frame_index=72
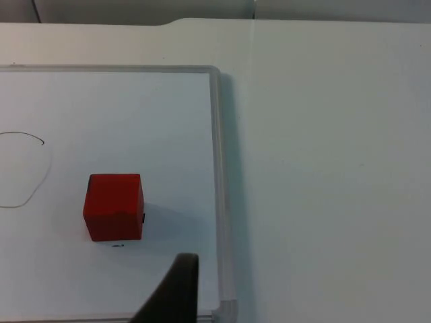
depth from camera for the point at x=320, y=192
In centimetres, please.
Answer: 47.6
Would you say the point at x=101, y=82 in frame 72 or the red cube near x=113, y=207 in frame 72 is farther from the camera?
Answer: point at x=101, y=82 in frame 72
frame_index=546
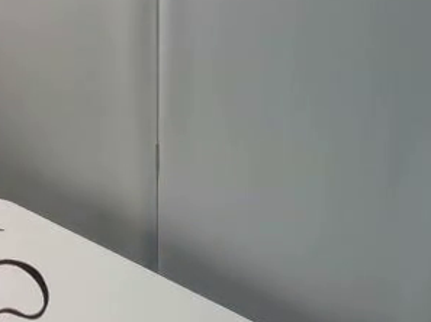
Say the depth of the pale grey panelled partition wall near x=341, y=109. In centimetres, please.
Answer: 82.2
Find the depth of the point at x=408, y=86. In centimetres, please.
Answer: 76.3
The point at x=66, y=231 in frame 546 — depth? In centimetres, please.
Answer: 109.2
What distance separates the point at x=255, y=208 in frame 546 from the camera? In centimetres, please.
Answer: 94.8
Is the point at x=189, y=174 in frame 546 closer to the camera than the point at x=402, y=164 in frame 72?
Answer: No
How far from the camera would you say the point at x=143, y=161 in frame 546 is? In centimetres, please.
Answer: 105.1
